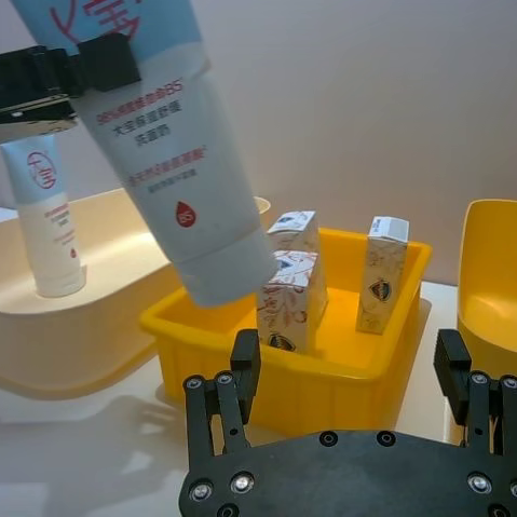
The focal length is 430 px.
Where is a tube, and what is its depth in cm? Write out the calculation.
Pixel: (161, 128)
Endpoints: (109, 159), (217, 95)
Apparent span = sqrt((217 - 109)^2 + (159 - 95)^2) = 126 px
Physical span ≈ 5.6 cm
Distance = focal length * physical span / apparent span = 430 * 5.6 / 126 = 19.1 cm
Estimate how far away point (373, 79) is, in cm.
46.9
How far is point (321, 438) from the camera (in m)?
0.120
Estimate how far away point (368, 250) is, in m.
0.377
